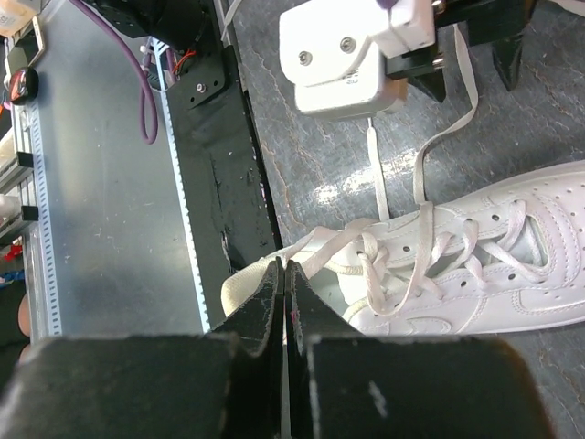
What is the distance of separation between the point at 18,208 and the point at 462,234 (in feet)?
2.46

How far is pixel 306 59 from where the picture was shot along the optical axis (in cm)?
14.0

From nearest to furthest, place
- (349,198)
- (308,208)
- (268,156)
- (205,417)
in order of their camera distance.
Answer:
(205,417), (349,198), (308,208), (268,156)

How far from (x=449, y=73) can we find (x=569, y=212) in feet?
0.49

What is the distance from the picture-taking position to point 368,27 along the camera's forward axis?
12.1cm

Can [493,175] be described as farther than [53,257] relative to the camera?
No

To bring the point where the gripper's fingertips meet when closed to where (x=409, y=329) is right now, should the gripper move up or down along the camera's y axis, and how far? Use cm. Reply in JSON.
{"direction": "down", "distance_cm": 4.8}

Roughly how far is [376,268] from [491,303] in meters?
0.08

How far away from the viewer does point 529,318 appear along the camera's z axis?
21.5cm

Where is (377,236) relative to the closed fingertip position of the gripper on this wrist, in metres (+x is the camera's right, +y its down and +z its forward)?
(0.054, -0.011, 0.066)

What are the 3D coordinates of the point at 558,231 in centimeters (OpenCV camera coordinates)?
(14.2, 0.6, 18.7)

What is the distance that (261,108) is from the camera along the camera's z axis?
0.39 m

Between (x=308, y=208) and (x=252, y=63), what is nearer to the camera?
(x=308, y=208)

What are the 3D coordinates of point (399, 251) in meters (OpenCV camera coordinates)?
(0.062, 0.018, 0.202)

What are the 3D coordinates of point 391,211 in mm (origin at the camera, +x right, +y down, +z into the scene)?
(86, -7, 306)

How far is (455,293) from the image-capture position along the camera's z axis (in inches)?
8.04

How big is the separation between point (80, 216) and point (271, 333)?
60.5 cm

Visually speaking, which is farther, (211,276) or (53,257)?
(53,257)

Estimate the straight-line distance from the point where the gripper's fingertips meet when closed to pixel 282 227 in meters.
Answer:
0.22

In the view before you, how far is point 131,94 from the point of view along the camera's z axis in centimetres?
51.6

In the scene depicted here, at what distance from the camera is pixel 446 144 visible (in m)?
0.28

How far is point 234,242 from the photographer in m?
0.40

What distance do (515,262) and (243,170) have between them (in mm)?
280

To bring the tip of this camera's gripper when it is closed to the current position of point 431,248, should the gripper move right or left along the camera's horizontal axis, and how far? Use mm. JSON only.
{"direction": "right", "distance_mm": 81}

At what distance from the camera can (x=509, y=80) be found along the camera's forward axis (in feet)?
0.75

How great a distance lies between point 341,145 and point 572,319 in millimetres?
215

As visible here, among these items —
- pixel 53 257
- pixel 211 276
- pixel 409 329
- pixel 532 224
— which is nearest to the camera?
pixel 532 224
